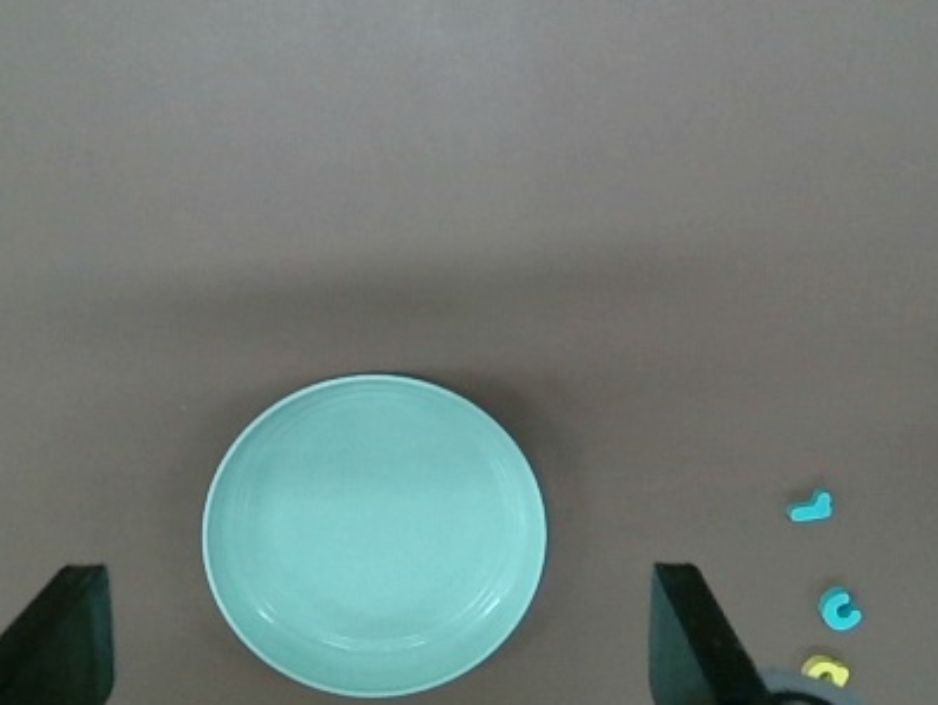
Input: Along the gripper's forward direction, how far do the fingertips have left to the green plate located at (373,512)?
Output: 0.372m
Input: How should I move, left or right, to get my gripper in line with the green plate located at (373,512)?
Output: left
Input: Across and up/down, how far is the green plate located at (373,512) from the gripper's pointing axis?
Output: left 0.031m, then down 0.135m
